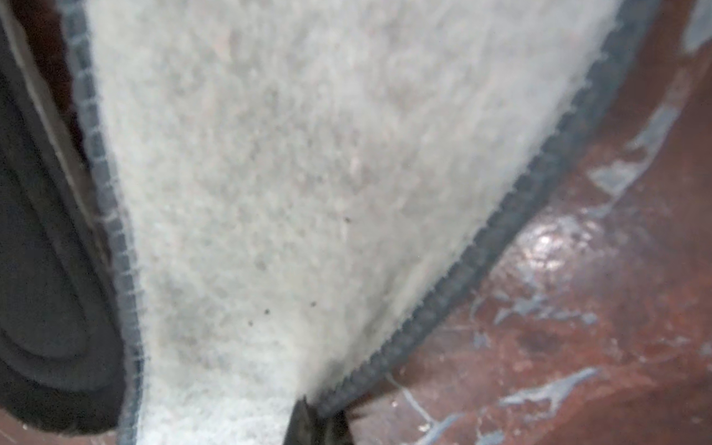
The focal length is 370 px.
> How far away from the viewer does the spot at column 550, row 306 sit?
Approx. 0.084m
> Which is closest to the camera between the spot at column 199, row 426 and the grey felt insole at column 341, row 99?
The grey felt insole at column 341, row 99
> Estimate the true distance between the spot at column 147, row 426 and the spot at column 542, row 393.
Approx. 0.101m
